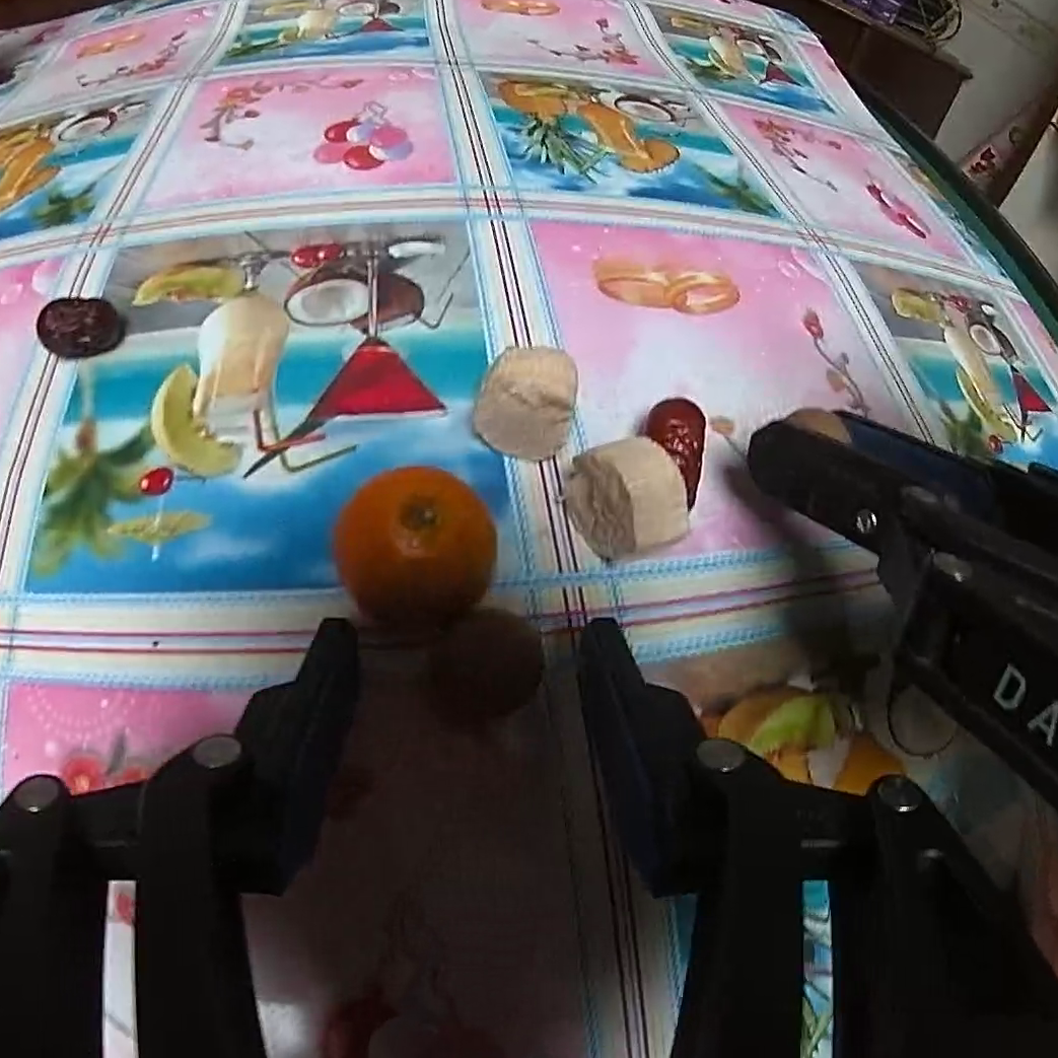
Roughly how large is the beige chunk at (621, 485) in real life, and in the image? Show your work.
Actual size ≈ 2.3 cm
Edges: (609, 444), (641, 551)
Size in pixels = √((641 − 609)² + (551 − 444)²) = 112 px
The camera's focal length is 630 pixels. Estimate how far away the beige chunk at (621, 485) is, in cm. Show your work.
Distance = focal length × actual size / size in pixels = 630 × 2.3 / 112 = 12.9 cm
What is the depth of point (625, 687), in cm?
9.2
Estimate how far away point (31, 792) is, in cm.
6.0
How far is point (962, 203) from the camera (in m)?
0.30
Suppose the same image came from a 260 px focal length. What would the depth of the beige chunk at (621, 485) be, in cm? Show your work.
Distance = focal length × actual size / size in pixels = 260 × 2.3 / 112 = 5.3 cm
